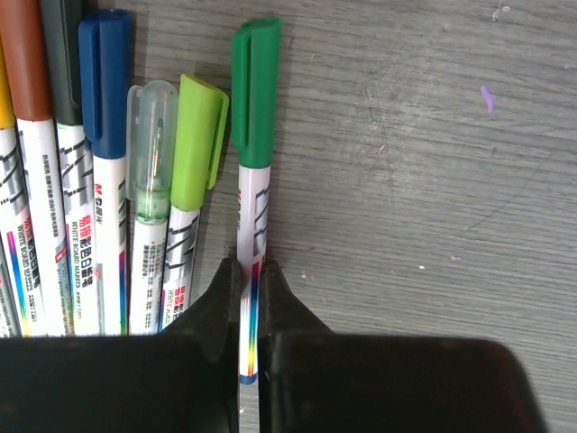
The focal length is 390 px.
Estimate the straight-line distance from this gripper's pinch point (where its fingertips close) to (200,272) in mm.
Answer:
20

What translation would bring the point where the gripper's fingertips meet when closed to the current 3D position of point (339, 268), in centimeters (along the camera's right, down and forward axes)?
(3.4, 0.0, 0.3)

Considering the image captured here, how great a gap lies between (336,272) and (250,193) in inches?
1.99

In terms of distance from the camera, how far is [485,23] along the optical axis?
0.376 feet

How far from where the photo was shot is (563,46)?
11.8 centimetres

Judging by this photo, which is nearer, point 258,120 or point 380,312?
point 258,120

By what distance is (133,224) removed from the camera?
0.138 metres

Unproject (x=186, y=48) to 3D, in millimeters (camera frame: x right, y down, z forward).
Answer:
(-30, -50, 114)

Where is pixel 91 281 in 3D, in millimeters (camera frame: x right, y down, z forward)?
(-74, 25, 140)

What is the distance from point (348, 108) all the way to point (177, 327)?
0.272ft

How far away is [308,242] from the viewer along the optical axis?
146mm

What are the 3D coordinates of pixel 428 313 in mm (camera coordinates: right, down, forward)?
(57, 40, 163)

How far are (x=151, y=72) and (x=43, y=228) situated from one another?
0.066 metres

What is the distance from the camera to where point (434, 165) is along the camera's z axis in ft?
0.438

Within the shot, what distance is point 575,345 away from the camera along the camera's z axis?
17.3 centimetres

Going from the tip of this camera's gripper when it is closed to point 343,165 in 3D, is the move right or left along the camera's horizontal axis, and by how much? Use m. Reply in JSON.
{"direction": "right", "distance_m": 0.033}

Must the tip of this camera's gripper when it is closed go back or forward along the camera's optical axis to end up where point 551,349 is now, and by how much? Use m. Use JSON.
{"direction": "forward", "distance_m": 0.025}

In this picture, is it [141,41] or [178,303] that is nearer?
[141,41]

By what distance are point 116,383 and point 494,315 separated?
0.549ft

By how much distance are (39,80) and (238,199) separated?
0.068m

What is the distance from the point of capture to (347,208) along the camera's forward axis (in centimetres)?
14.0

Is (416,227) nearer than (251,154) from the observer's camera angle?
No

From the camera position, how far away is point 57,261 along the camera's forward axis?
0.136m

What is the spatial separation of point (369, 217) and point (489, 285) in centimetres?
5.8

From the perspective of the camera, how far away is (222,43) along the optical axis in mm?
114
